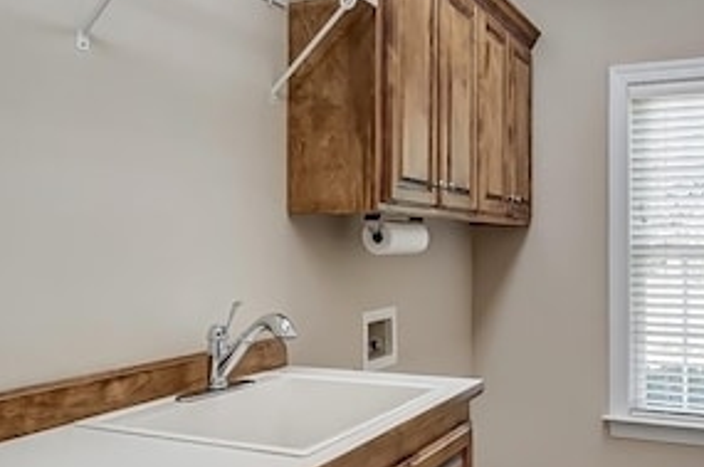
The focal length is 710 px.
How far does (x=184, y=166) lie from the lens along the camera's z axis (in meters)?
1.85

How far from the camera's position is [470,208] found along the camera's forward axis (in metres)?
2.66

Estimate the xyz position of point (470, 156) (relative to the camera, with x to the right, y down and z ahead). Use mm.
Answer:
(463, -293, 2646)

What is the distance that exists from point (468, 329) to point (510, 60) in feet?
4.35

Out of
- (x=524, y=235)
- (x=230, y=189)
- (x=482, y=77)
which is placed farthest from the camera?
(x=524, y=235)

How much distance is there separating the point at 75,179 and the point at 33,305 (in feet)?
0.88

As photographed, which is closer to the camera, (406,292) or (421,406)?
(421,406)

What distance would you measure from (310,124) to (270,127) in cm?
12

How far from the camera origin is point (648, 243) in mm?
3110

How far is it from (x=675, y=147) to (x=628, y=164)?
0.22 meters

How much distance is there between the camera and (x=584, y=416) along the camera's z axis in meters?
3.25

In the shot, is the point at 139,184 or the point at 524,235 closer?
the point at 139,184

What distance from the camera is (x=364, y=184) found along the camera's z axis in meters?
2.06

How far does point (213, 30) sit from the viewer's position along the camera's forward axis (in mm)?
1928

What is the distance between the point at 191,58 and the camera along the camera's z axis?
1.86 metres

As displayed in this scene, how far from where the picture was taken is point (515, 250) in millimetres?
3421

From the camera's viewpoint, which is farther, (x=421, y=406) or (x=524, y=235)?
(x=524, y=235)

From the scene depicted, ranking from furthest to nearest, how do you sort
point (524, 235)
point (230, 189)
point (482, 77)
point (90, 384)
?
point (524, 235), point (482, 77), point (230, 189), point (90, 384)

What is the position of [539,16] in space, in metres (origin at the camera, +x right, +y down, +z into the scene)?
(0.93, -1.07, 3.35)

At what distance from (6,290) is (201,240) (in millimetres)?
518

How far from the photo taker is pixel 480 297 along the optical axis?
3.51 meters

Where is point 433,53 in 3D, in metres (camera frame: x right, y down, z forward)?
(0.28, -0.60, 2.33)

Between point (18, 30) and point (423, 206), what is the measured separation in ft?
4.05
